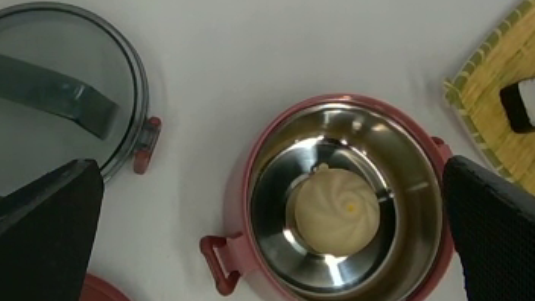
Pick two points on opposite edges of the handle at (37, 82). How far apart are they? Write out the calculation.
Real size ≈ 2.4 cm
Endpoints: (30, 107), (42, 67)
Apparent size = √((42 − 30)² + (107 − 67)²) = 42 px
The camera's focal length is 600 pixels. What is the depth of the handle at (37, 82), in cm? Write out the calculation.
Distance from the camera = focal length × real size / apparent size = 600 × 2.4 / 42 = 34.3 cm
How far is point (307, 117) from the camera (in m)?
0.394
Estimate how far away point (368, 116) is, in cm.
40.1
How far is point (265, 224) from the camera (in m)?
0.404
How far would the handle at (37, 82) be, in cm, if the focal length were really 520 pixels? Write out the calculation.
Distance from the camera = focal length × real size / apparent size = 520 × 2.4 / 42 = 29.7 cm
